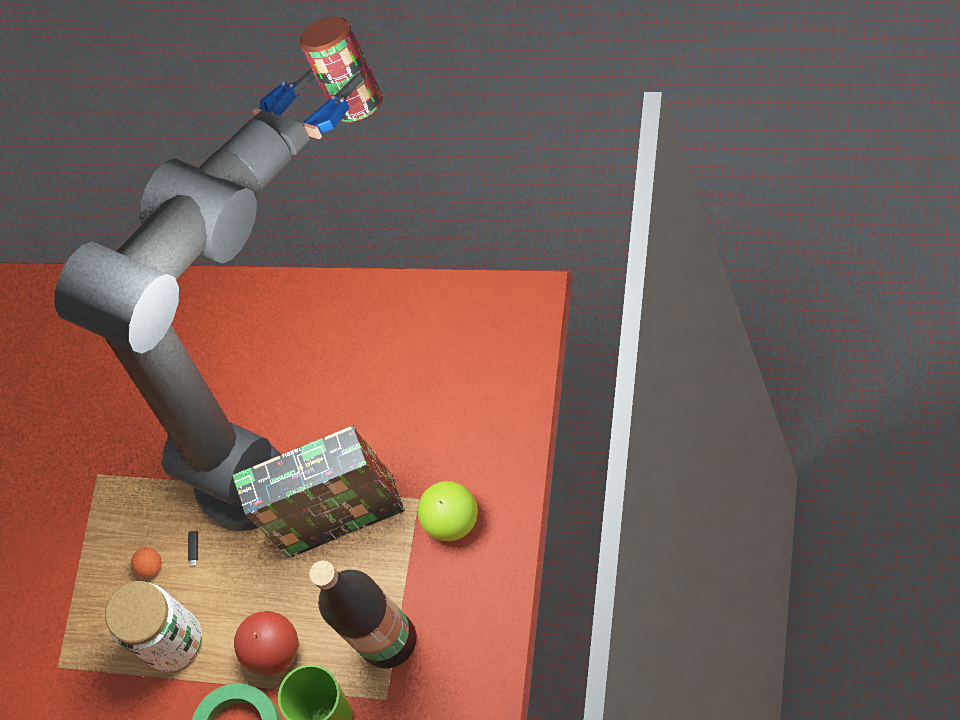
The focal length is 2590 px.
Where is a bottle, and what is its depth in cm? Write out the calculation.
Pixel: (364, 615)
Opposite edges: (338, 633), (382, 590)
Size in pixels = √((382 − 338)² + (633 − 590)²) = 62 px
Physical size ≈ 7.3 cm
Depth = focal length × physical size ÷ size in pixels = 2590 × 7.3 ÷ 62 = 305.0 cm
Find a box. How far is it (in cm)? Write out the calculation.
Pixel: (318, 492)
Opposite edges: (251, 520), (385, 465)
Size in pixels = √((385 − 251)² + (520 − 465)²) = 145 px
Physical size ≈ 18.9 cm
Depth = focal length × physical size ÷ size in pixels = 2590 × 18.9 ÷ 145 = 337.6 cm
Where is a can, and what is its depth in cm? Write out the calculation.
Pixel: (341, 65)
Opposite edges: (318, 20), (365, 118)
Size in pixels = √((365 − 318)² + (118 − 20)²) = 109 px
Physical size ≈ 13.5 cm
Depth = focal length × physical size ÷ size in pixels = 2590 × 13.5 ÷ 109 = 320.8 cm
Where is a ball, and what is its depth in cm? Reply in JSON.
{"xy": [146, 562], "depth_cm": 336.6}
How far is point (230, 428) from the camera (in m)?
3.240
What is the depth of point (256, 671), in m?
3.267
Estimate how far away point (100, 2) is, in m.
4.807
